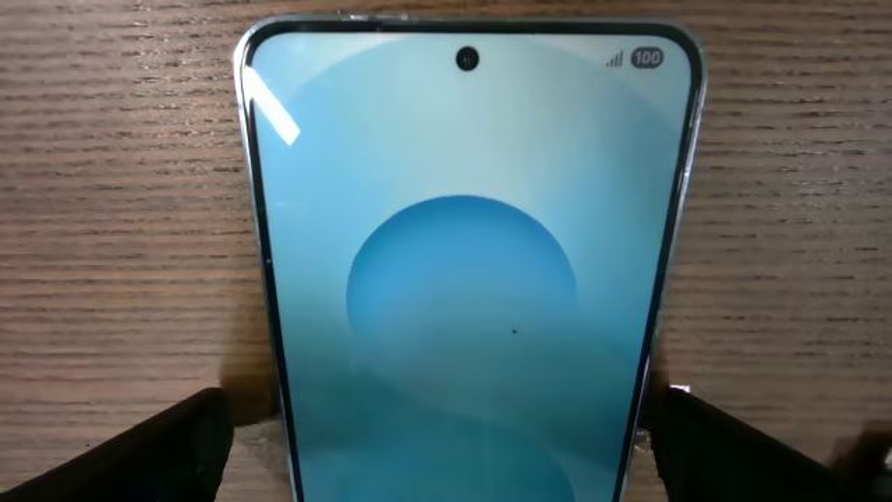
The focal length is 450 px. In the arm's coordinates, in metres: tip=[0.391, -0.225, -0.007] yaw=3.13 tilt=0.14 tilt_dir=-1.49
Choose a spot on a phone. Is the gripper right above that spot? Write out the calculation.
Phone: at (468, 147)
Spot straight below the gripper: (442, 412)
Error right in the picture ≈ 0.004 m
Error up in the picture ≈ 0.055 m
Picture right, in the arm's axes = (cos(yaw), sin(yaw)) = (cos(3.13), sin(3.13)) = (-1.000, 0.012)
Picture up, in the arm's axes = (-sin(yaw), cos(yaw)) = (-0.012, -1.000)
Move = error right × picture right + error up × picture up = 0.004 × (-1.000, 0.012) + 0.055 × (-0.012, -1.000) = (-0.005, -0.055) m
New position = tip + move = (0.391, -0.225) + (-0.005, -0.055) = (0.386, -0.280) m
Length of the move = √((-0.005)² + (-0.055)²) = 0.055 m
Lined up (within 0.02 m)? 0.055 ≥ 0.02, so no
